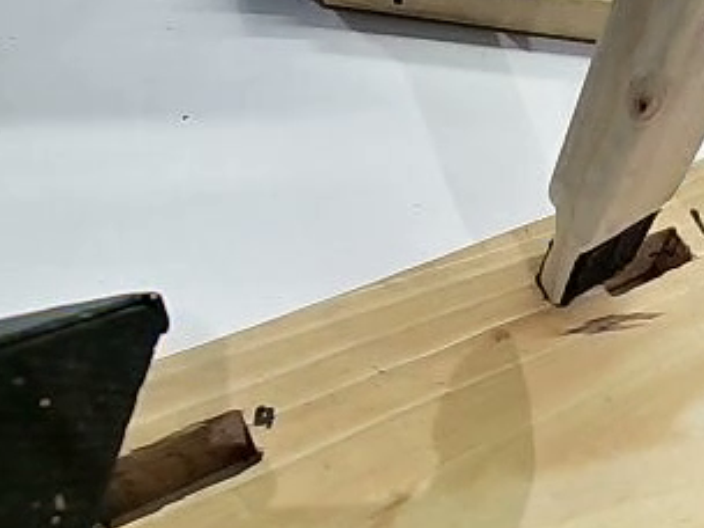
### the depth at the surface at (577, 128), in m? Digits only.
0.156

### checking depth order, the surface at (556, 318) or the surface at (281, 209) nearer the camera?
surface at (556, 318)

### Does the surface at (207, 96) fall at a range of less than 0.15m from the camera?
Nope

### Compute the depth of the surface at (341, 406) in camera coordinates. Give it in m. Digits only.
0.167

### how far away is the surface at (684, 244) from the camera in this shot
Give it in m. Digits only.
0.206

### Distance of the surface at (429, 492) from the lens, in m? Digits only.
0.158

